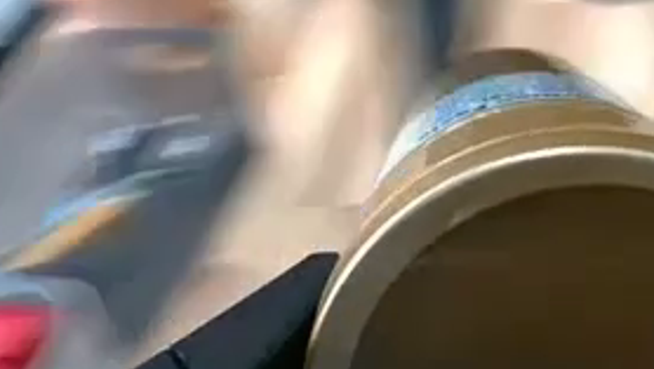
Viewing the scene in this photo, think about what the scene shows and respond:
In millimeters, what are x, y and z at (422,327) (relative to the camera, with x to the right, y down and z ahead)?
(10, 15, 79)

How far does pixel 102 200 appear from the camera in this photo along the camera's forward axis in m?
0.500

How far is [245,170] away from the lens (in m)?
0.508

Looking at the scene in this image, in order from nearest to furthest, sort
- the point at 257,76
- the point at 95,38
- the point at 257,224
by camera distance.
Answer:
1. the point at 257,224
2. the point at 95,38
3. the point at 257,76

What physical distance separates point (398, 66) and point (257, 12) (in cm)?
16.4

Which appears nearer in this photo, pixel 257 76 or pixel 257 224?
pixel 257 224

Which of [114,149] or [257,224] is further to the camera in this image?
[114,149]

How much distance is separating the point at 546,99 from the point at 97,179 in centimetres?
48.8

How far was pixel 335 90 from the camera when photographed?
1.827 feet

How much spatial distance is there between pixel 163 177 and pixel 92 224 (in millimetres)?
51

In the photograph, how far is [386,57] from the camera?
56.8 centimetres

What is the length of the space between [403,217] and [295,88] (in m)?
0.500

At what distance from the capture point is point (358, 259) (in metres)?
0.078

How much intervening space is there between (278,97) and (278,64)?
4.1cm

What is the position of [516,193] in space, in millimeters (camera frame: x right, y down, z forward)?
(19, 1, 73)

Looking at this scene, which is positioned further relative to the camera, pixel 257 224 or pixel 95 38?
pixel 95 38

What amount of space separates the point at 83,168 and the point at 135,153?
0.039 m

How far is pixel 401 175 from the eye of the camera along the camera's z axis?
89 mm

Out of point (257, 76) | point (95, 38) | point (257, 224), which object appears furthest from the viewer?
point (257, 76)

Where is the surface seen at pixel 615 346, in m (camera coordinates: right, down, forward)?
(0.030, 0.017, 0.076)

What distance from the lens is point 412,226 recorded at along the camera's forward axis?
0.076 m

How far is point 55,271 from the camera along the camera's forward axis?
0.464 metres

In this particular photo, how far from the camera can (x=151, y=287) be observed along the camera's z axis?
1.433 feet
